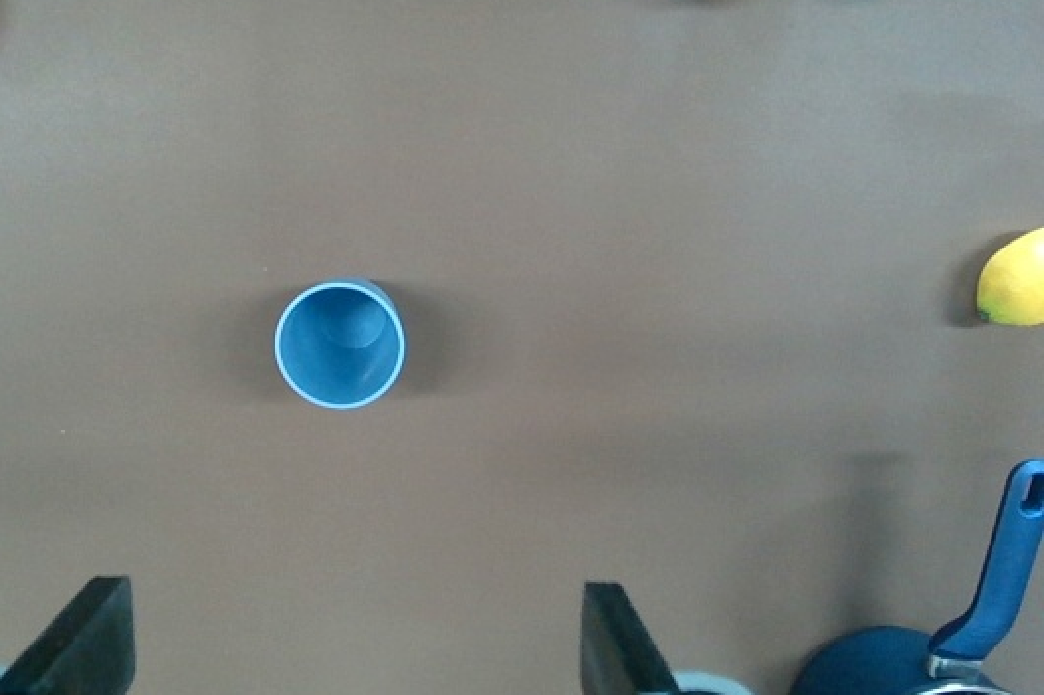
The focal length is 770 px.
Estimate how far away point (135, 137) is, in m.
0.544
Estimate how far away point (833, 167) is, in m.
0.550
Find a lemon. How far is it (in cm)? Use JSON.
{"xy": [1011, 280], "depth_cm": 52.8}
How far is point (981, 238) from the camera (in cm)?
56.0
